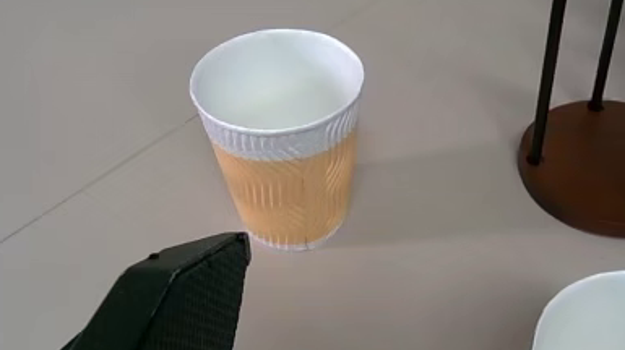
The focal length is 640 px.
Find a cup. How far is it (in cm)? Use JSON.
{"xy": [275, 93], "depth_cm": 29.9}
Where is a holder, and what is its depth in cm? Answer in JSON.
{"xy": [599, 141], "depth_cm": 36.0}
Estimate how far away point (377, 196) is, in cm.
34.8
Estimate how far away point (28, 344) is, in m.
0.28
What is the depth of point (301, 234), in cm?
30.3
